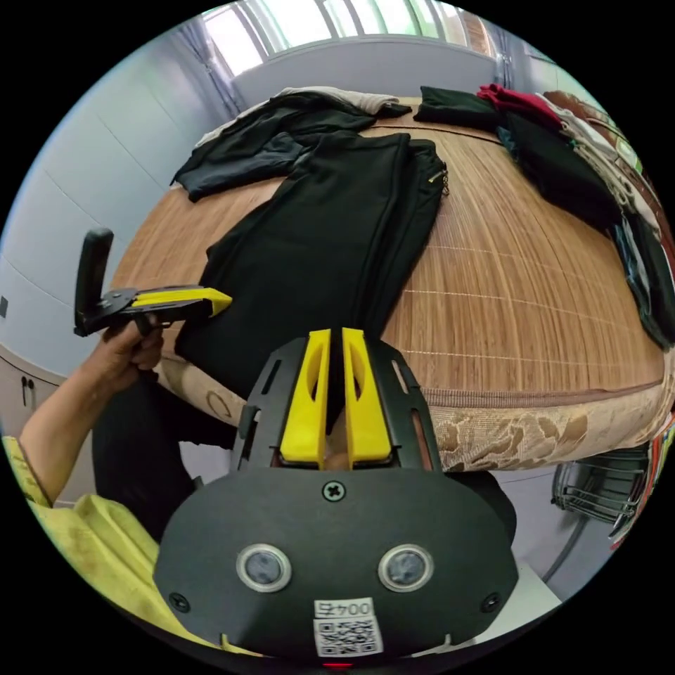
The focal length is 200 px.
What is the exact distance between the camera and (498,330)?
0.16 m

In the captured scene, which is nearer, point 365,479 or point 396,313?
point 365,479

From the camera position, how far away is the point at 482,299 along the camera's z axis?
178 millimetres

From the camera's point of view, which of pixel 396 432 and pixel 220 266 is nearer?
pixel 396 432

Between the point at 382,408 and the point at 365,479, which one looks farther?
the point at 382,408

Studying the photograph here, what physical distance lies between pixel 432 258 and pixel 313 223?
0.16 metres

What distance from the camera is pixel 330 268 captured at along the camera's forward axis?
0.20m

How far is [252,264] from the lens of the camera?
22.3cm

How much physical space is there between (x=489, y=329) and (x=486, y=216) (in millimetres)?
193

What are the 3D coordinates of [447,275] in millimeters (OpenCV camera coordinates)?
(124, -77, 197)

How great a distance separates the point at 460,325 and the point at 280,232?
25.0cm

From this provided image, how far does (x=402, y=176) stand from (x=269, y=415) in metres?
0.33

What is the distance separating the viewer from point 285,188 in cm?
27.8

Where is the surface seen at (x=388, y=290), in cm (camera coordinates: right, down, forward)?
(4.9, -5.3, 18.6)

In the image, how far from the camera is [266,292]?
0.679ft

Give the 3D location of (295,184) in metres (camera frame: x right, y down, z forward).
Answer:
(-0.075, -0.274, 0.270)

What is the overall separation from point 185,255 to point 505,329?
1.878ft

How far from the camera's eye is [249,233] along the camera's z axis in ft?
0.79

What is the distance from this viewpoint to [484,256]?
19.2 centimetres

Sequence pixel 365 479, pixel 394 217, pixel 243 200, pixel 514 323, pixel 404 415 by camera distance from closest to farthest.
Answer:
pixel 365 479 < pixel 404 415 < pixel 514 323 < pixel 394 217 < pixel 243 200

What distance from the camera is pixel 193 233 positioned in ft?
1.19

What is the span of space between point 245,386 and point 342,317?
11.9 cm

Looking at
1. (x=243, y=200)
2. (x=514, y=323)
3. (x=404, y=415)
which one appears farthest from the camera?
(x=243, y=200)
